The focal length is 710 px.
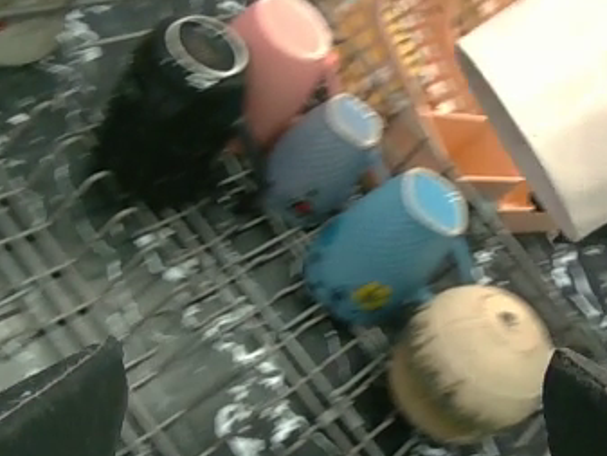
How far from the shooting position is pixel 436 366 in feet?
1.447

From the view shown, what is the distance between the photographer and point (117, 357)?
14.8cm

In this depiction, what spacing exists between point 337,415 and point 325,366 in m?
0.038

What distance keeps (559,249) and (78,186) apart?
1.524 ft

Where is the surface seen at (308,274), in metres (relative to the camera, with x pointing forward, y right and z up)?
(0.512, 0.004, -0.034)

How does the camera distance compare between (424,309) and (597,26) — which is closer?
(597,26)

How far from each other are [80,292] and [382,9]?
0.344 m

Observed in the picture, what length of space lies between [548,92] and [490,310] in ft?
0.825

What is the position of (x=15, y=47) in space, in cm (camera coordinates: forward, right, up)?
(49.7, -19.6, 12.2)

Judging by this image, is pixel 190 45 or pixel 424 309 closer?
pixel 190 45

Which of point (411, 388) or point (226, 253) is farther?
point (226, 253)

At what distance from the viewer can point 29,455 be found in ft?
0.343

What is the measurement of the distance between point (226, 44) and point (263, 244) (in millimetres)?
150

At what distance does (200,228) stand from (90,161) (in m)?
0.087

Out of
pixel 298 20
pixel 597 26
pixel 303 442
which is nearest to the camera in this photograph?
pixel 597 26

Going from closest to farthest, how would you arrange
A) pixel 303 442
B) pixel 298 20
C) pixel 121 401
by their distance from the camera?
pixel 121 401 → pixel 303 442 → pixel 298 20

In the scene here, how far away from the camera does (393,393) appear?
19.05 inches

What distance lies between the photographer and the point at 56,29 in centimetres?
51.2

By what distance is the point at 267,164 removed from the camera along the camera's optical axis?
529 mm

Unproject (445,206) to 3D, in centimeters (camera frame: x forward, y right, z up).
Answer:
(47.1, 9.6, 1.4)

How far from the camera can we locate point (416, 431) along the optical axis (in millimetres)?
496

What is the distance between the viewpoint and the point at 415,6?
729 millimetres

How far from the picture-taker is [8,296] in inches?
16.43
